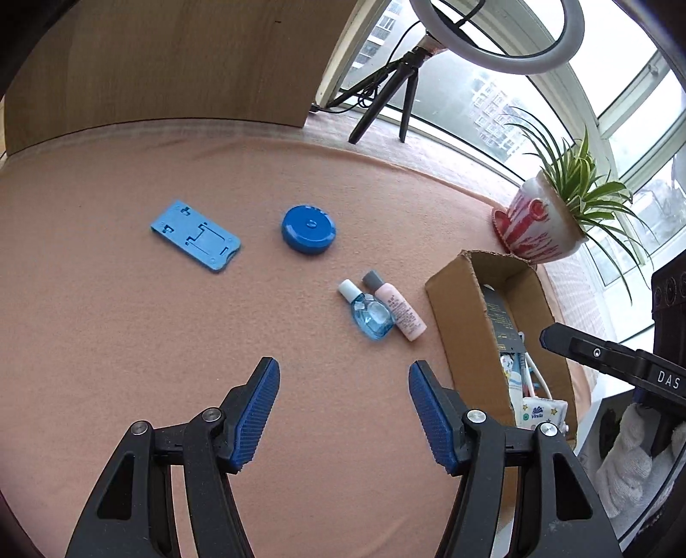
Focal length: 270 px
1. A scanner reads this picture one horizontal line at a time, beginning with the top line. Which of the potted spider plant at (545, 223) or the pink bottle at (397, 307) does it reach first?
The potted spider plant.
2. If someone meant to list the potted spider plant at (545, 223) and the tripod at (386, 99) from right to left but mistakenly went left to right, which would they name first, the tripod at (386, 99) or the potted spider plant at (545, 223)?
The tripod.
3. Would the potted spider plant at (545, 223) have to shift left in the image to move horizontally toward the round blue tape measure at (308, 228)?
Yes.
